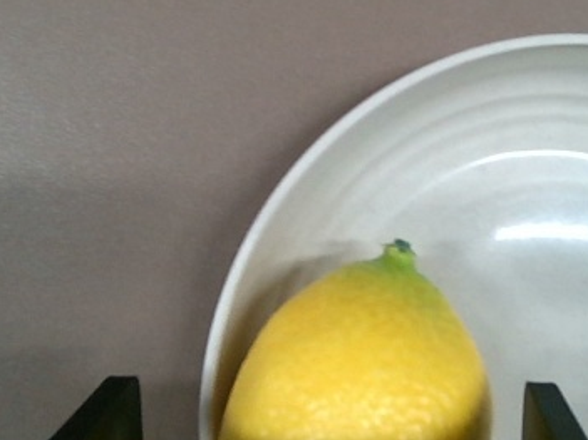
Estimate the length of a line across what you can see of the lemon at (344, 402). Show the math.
Real size ≈ 5.7 cm
Endpoints: (226, 402), (491, 402)
Apparent size = 491 - 226 = 265 px
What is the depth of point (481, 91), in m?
0.176
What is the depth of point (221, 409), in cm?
16.0
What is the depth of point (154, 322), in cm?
18.0
